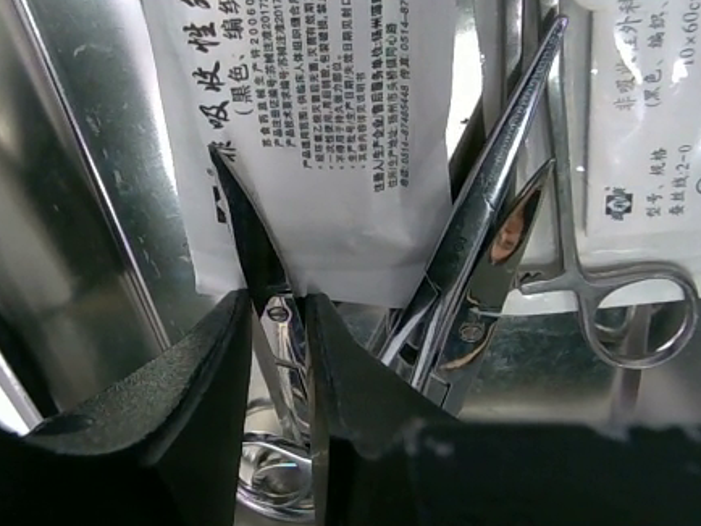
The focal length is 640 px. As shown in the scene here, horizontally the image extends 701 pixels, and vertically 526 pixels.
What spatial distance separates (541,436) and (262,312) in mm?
118

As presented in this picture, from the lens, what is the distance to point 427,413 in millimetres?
81

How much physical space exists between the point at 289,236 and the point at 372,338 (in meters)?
0.037

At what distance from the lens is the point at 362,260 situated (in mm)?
136

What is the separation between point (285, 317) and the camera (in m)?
0.149

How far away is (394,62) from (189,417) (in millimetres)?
68

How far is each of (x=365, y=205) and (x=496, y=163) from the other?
0.085 ft

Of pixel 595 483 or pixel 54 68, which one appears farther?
pixel 54 68

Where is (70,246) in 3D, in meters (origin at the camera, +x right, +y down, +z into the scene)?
(-0.060, -0.004, 0.131)

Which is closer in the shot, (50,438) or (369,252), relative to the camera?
(50,438)

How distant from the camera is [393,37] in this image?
106 mm

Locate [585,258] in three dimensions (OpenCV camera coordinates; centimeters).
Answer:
(4.9, -0.1, 13.7)

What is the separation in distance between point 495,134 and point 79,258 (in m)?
0.090

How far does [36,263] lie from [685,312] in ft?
0.451

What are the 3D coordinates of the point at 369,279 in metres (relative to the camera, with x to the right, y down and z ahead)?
(0.004, 0.004, 0.139)

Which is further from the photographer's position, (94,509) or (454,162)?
(454,162)

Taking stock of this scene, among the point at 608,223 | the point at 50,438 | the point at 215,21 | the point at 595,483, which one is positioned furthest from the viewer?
the point at 608,223

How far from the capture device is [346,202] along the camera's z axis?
4.95 inches

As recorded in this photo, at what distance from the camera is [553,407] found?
0.172 m

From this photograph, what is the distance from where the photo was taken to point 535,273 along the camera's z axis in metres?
0.140

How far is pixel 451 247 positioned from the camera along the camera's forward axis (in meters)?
0.130

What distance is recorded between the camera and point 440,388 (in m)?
0.160

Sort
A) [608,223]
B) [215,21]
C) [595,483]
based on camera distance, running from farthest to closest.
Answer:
1. [608,223]
2. [215,21]
3. [595,483]
